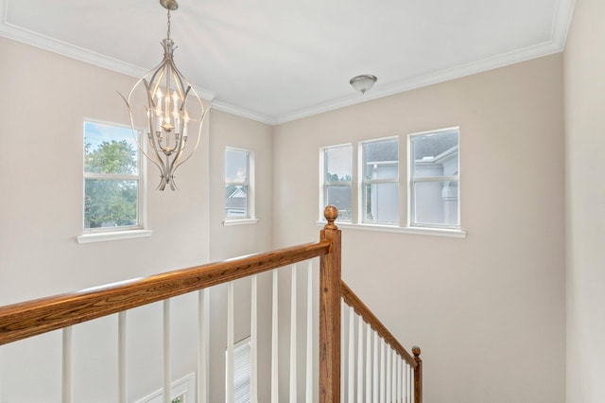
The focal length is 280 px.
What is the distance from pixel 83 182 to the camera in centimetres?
242

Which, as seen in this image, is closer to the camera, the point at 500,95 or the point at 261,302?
the point at 500,95

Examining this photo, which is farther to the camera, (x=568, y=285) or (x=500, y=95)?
(x=500, y=95)

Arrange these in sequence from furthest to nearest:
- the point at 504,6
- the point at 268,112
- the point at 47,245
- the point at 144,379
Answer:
the point at 268,112 > the point at 144,379 > the point at 47,245 > the point at 504,6

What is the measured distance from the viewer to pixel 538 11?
6.19 ft

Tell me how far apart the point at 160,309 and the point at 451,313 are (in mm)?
2931

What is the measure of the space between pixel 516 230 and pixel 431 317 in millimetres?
1183

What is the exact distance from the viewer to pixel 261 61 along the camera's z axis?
260 centimetres

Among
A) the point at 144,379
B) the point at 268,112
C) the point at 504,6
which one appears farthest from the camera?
the point at 268,112

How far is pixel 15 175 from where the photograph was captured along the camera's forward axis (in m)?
2.07

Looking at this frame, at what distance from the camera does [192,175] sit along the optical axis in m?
3.20

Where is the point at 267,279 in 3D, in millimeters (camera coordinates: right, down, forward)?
(-542, 1224, 4332)

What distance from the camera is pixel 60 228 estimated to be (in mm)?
2287

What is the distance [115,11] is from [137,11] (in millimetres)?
150

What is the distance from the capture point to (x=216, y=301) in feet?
11.8

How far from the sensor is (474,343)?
2.61 meters

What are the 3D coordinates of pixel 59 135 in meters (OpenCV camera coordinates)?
(-2.01, -0.54, 2.28)

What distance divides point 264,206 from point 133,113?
2.17 metres

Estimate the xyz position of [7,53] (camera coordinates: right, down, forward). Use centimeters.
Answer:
(-219, -110, 205)

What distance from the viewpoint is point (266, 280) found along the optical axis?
4.32 meters

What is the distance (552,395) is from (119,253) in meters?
3.95

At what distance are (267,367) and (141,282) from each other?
4.18 meters

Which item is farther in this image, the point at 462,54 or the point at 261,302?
the point at 261,302
